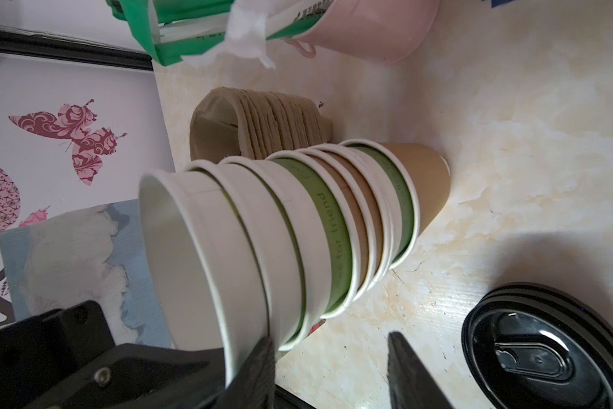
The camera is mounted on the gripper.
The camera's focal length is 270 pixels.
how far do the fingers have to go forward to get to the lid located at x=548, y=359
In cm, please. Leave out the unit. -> 5.8
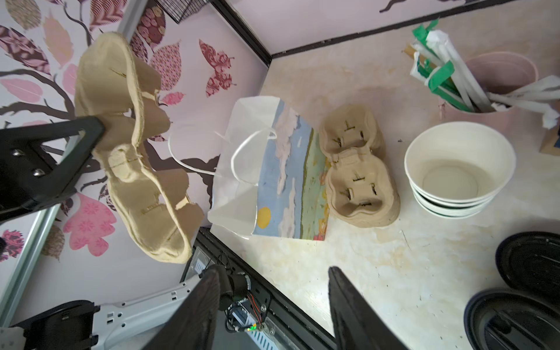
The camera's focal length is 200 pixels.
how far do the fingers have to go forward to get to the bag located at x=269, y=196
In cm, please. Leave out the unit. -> 19.0
